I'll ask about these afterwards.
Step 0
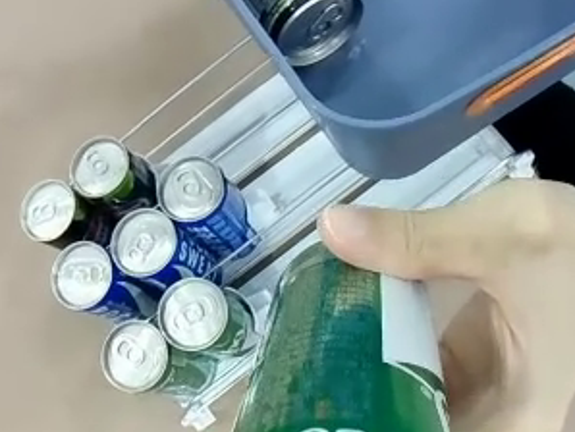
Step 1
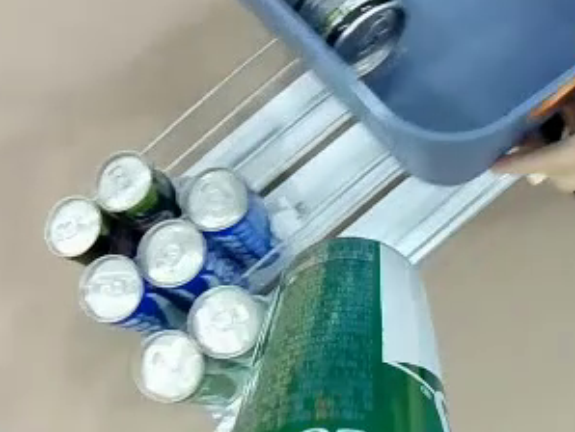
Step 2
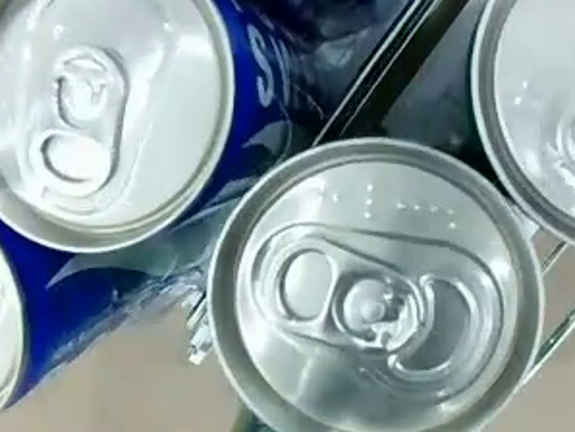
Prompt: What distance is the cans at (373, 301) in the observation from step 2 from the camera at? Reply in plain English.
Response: From where the picture was taken, the cans at (373, 301) in the observation from step 2 is about 10.4 centimetres away.

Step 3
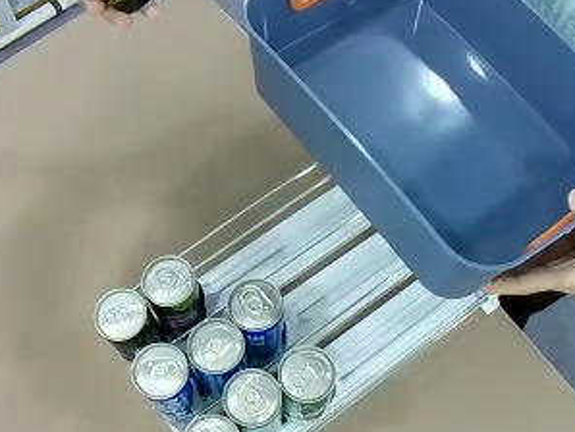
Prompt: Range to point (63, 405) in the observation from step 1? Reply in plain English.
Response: Point (63, 405) in the observation from step 1 has a depth from the camera of 64.6 centimetres.

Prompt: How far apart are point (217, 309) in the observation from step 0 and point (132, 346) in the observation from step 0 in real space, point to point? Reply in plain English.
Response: The real-world distance between point (217, 309) in the observation from step 0 and point (132, 346) in the observation from step 0 is approximately 6.8 centimetres.

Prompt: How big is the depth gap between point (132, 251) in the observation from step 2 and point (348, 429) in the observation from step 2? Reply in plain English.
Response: Point (132, 251) in the observation from step 2 is farther from the camera than point (348, 429) in the observation from step 2 by 3.8 centimetres.

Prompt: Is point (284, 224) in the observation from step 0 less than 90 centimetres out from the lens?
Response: yes

